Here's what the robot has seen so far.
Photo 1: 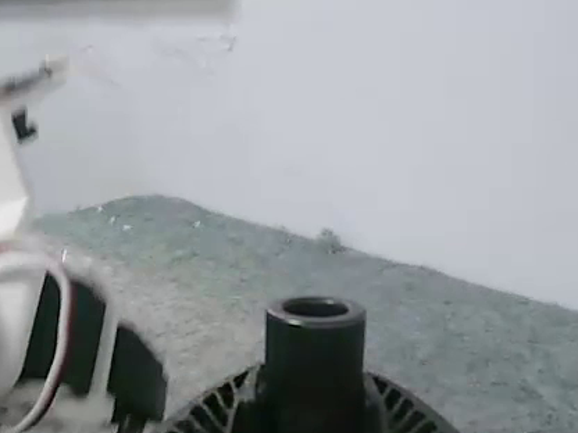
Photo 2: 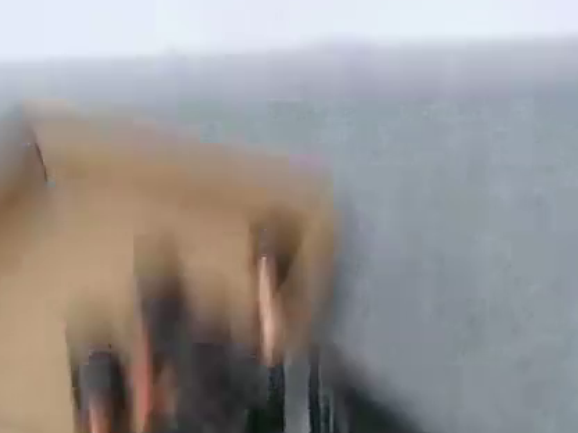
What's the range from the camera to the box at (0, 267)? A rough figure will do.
0.32 m

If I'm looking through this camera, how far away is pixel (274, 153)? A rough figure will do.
0.40 m

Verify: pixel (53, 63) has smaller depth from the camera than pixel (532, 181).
no

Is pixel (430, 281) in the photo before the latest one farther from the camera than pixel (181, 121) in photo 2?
yes

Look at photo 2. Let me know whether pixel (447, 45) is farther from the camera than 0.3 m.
yes

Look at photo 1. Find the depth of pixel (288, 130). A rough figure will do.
0.65 m

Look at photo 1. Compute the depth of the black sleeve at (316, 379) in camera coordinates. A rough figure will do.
0.11 m

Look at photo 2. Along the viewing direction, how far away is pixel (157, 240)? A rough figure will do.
0.33 m

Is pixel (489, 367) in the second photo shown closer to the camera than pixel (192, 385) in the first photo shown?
yes

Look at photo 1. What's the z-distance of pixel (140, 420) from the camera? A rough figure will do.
0.21 m

